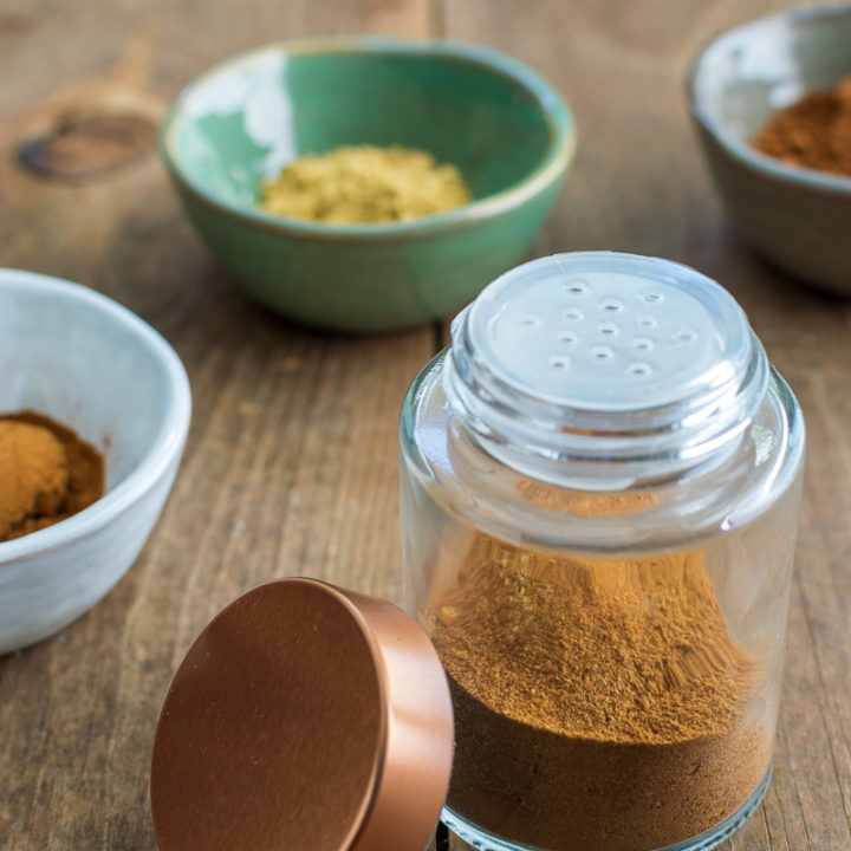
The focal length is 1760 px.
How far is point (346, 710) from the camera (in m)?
0.244
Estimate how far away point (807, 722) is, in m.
0.284
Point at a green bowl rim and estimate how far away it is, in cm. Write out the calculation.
Location: (410, 227)
Edge pixels: (162, 153), (573, 128)
Apparent span = sqrt((573 - 162)^2 + (153 - 128)^2) = 412 px
Physical span ≈ 8.3 cm
Depth = focal length * physical span / apparent span = 1760 * 8.3 / 412 = 35.5 cm
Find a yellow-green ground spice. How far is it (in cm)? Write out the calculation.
Location: (365, 186)
Edge pixels: (261, 190), (465, 183)
Apparent span = sqrt((465 - 261)^2 + (190 - 183)^2) = 204 px
Physical span ≈ 4.2 cm
Depth = focal length * physical span / apparent span = 1760 * 4.2 / 204 = 36.2 cm
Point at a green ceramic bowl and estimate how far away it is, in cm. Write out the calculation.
Location: (377, 112)
Edge pixels: (171, 173), (565, 169)
Apparent span = sqrt((565 - 171)^2 + (173 - 169)^2) = 394 px
Physical span ≈ 8.4 cm
Depth = focal length * physical span / apparent span = 1760 * 8.4 / 394 = 37.5 cm
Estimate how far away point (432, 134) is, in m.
0.400
